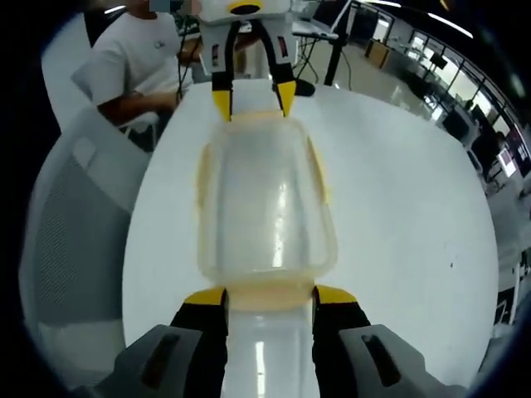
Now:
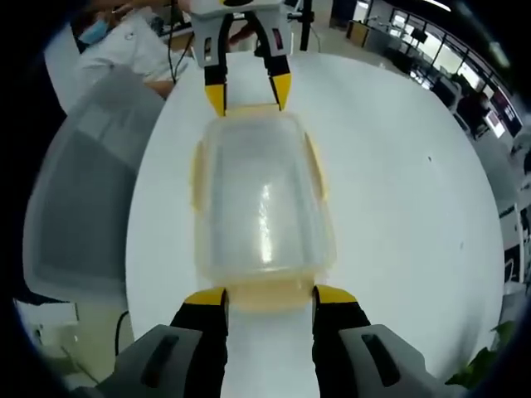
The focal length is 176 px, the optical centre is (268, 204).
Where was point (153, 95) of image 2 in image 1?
[132, 151]
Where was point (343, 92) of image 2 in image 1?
[383, 175]
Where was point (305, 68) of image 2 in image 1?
[339, 124]
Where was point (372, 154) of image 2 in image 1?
[396, 287]
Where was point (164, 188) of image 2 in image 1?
[156, 318]
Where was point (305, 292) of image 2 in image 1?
moved
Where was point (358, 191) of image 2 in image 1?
hidden
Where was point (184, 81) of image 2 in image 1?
[176, 125]
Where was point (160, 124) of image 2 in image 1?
[140, 209]
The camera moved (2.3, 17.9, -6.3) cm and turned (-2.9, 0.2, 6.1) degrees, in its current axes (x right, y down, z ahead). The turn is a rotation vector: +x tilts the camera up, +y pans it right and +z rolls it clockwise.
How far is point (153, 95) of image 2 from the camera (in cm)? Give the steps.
Same point in image 1: (132, 151)
Lens distortion: too large to triangulate
Depth by eye ~ 29.1 cm
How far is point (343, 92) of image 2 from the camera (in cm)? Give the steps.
Same point in image 1: (383, 175)
Lens distortion: too large to triangulate
Depth by eye ~ 32.8 cm
